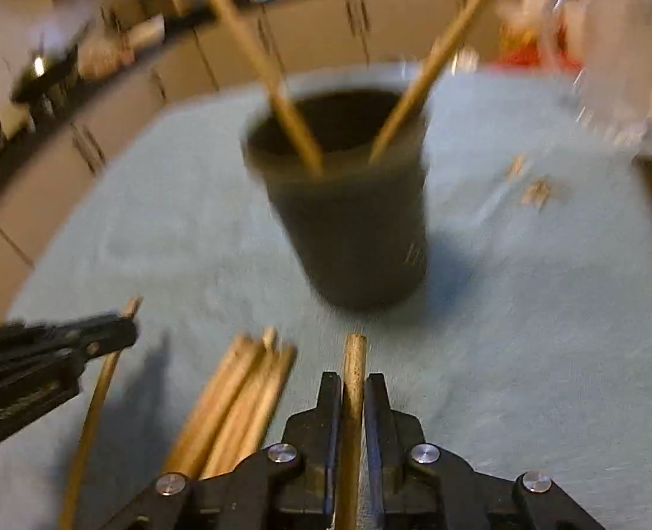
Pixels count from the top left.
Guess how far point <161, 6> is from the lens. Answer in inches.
44.7
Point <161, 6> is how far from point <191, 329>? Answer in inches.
62.9
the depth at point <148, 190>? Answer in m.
0.360
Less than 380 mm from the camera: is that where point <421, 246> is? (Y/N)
Y
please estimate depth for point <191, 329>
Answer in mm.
219
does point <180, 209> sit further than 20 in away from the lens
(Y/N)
N
